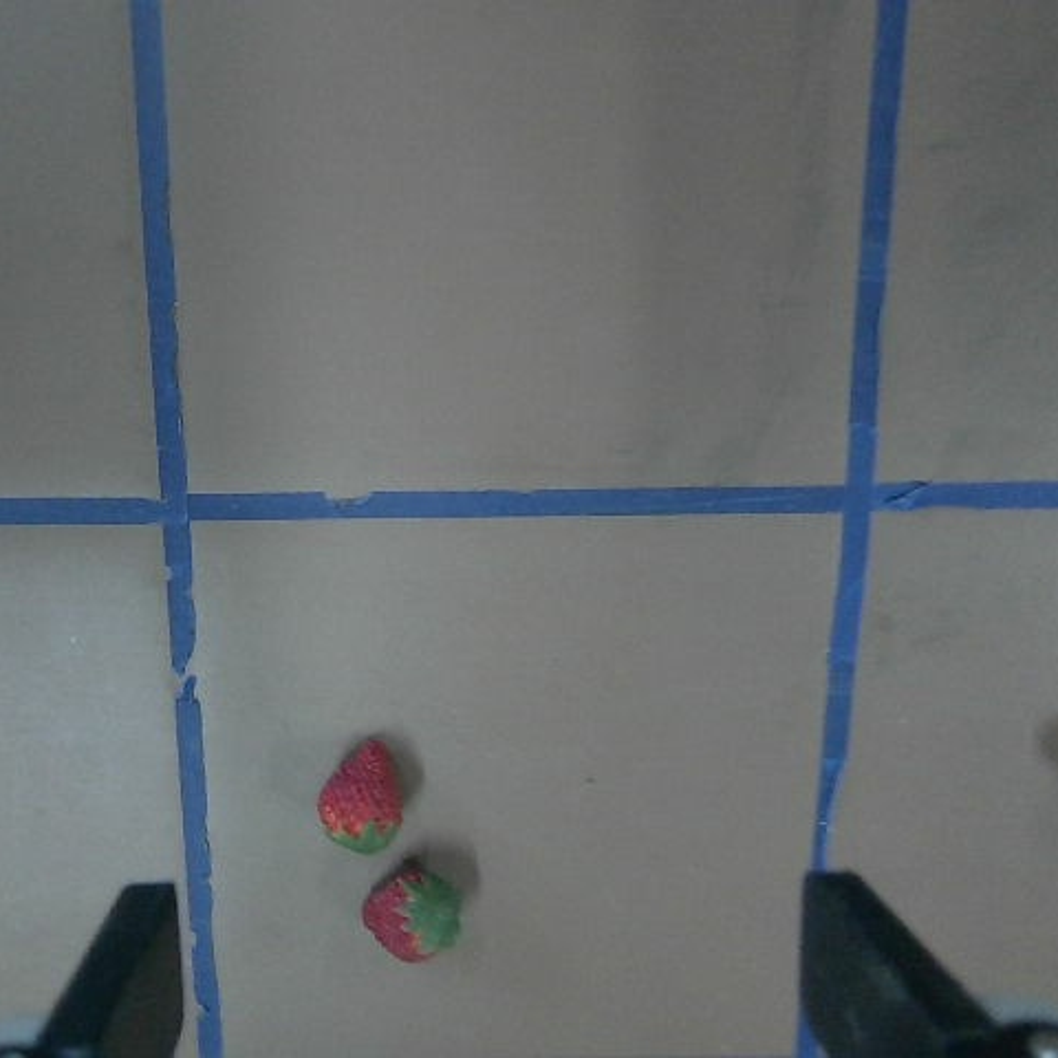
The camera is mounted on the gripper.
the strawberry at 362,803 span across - 3.3 centimeters
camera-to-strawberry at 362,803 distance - 36.3 centimeters
